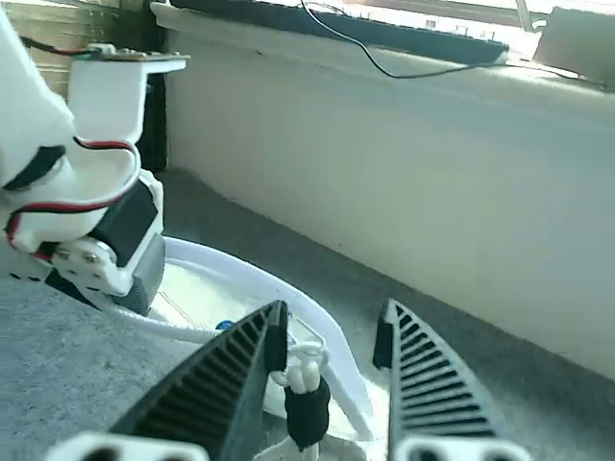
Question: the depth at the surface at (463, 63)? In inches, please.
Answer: 15.4

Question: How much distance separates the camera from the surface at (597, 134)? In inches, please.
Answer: 14.4

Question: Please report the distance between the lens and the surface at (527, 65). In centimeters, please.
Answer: 36.5

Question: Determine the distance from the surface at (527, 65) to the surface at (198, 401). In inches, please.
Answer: 15.1

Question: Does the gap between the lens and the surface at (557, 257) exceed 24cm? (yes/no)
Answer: yes

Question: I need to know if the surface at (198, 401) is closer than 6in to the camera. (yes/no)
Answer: yes

